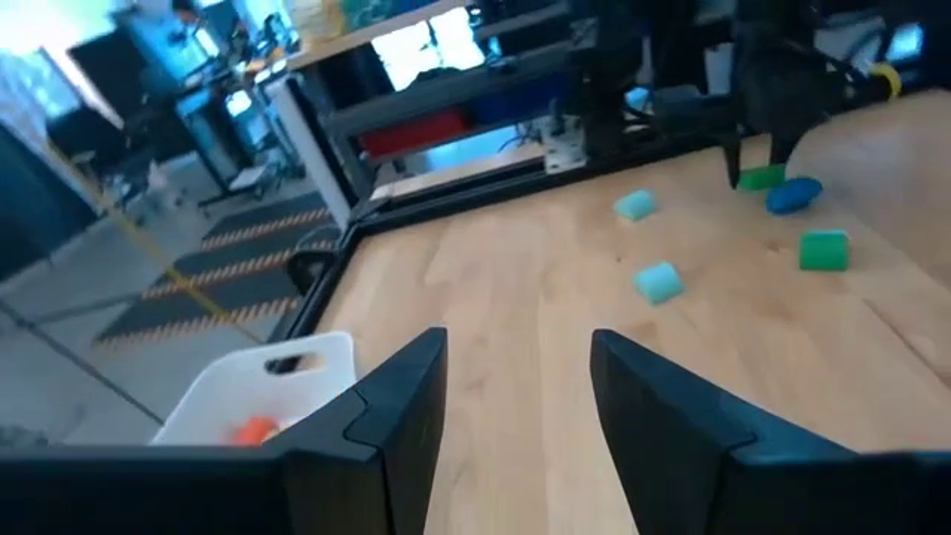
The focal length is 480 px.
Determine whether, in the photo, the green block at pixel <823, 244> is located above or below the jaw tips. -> above
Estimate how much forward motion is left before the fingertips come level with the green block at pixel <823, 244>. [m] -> 0.257 metres
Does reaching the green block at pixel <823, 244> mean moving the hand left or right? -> right
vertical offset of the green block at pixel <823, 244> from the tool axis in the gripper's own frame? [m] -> down by 0.050 metres
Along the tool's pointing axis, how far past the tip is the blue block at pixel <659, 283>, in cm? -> 27.8 centimetres
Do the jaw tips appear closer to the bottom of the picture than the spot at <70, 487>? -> no
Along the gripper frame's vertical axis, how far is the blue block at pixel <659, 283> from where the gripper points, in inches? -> down by 3.5 inches
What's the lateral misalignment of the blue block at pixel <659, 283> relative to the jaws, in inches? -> right by 5.5 inches
